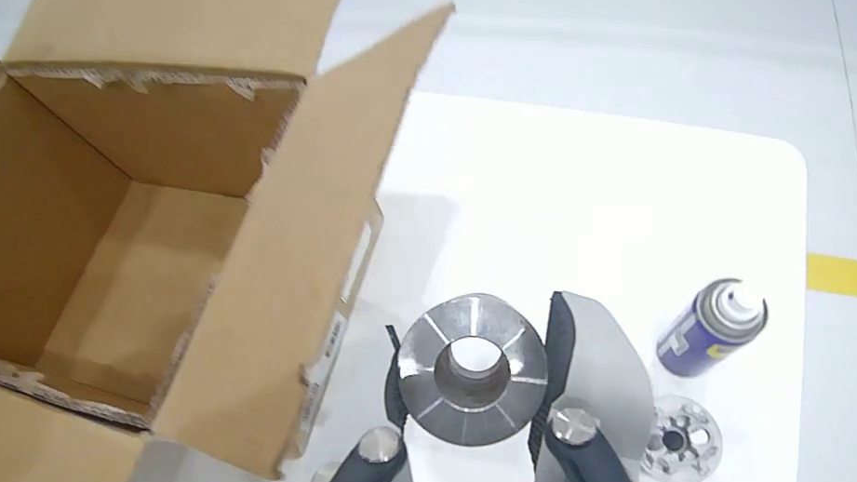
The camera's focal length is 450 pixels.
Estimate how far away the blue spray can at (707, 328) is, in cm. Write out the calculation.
True span ≈ 3.9 cm
Endpoints: (686, 310), (733, 351)
Span in the image = sqrt((733 - 686)^2 + (351 - 310)^2) = 62 px
Distance = focal length * true span / span in the image = 450 * 3.9 / 62 = 28.3 cm
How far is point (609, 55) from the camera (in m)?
1.349
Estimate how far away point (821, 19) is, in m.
1.334
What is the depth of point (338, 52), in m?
1.465
